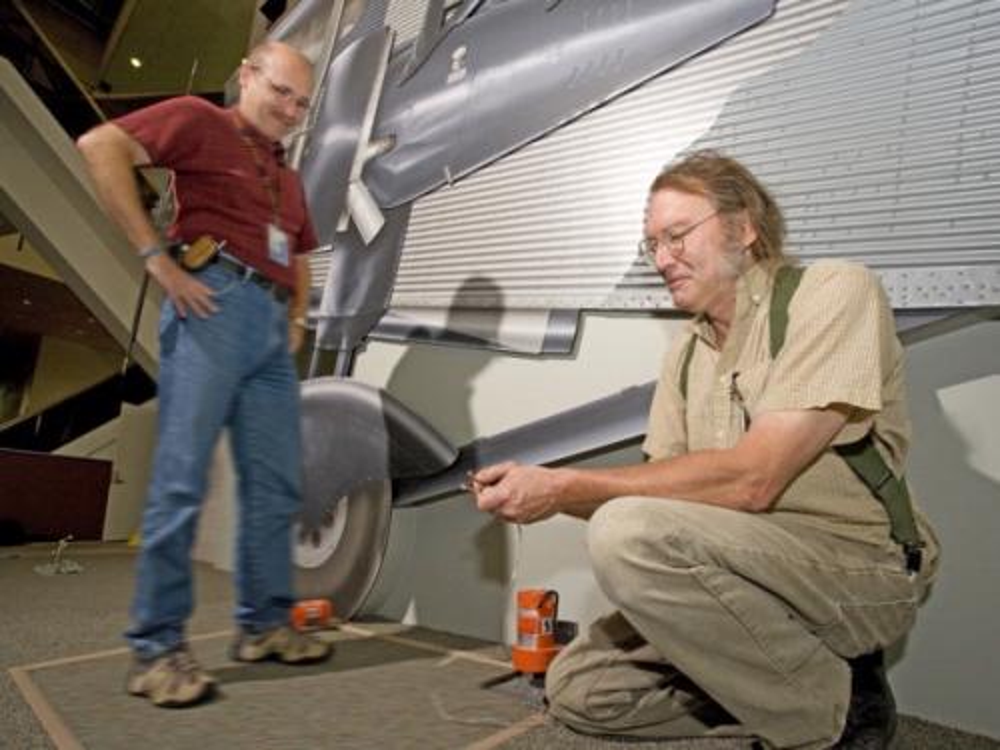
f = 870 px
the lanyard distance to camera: 222 cm
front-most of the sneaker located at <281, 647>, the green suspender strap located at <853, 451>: The green suspender strap
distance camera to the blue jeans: 219 cm
